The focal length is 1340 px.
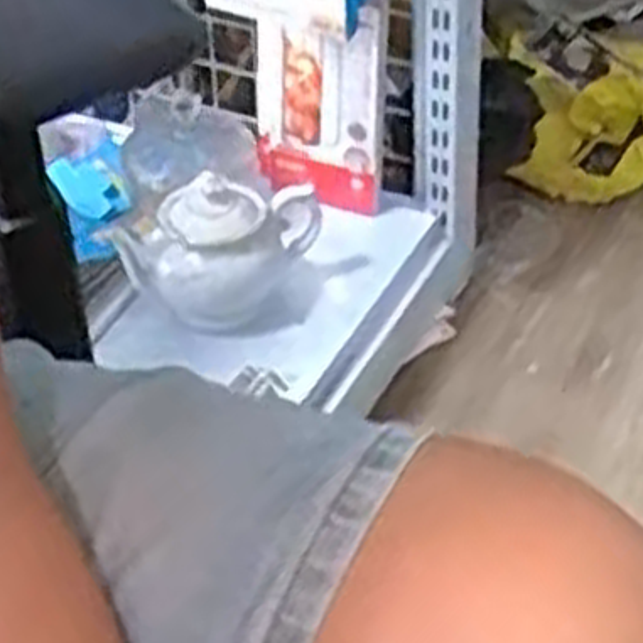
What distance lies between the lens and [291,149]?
1.24 metres

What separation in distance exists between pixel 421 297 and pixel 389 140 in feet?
0.51

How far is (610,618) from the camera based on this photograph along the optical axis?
395mm

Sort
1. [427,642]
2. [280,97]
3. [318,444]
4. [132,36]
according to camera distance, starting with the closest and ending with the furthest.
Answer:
[427,642], [318,444], [132,36], [280,97]

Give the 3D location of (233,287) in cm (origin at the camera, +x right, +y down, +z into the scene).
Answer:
(-7.3, -2.9, 113.3)

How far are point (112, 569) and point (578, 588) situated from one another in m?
0.14

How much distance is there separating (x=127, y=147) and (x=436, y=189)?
28.1cm

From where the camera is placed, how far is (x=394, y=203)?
50.30 inches

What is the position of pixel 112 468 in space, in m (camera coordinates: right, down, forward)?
(-0.067, 0.047, 0.444)

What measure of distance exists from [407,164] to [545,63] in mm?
265

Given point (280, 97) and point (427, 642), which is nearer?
point (427, 642)

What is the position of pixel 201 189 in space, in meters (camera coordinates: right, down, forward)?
(-0.095, -0.105, 1.072)

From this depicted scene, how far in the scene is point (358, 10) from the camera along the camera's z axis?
1.04 metres

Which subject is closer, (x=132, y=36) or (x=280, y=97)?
(x=132, y=36)

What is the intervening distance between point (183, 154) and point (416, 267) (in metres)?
0.24

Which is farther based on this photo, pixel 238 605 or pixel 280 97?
pixel 280 97

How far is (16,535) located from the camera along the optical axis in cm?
38.7

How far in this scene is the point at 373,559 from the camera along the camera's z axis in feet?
1.35

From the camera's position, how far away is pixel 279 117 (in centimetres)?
123.1

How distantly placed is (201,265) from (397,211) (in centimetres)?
24.0

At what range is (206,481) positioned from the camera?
1.427 ft

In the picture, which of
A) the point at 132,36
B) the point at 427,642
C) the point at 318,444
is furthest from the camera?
the point at 132,36

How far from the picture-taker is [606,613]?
39.5 centimetres
